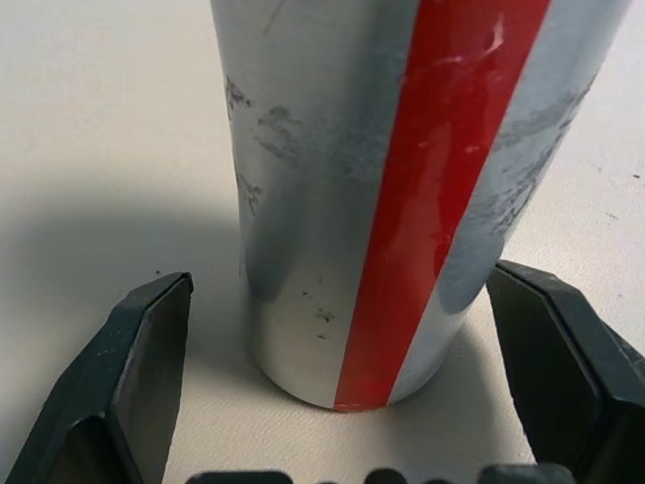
The photo places the spot at pixel (51, 458) at a depth of 0.069 m.
Measured from the camera, the spot at pixel (7, 259) is 0.144 m away.
The depth gap between the spot at pixel (607, 475) and the farther spot at pixel (292, 405) is 0.045 m.
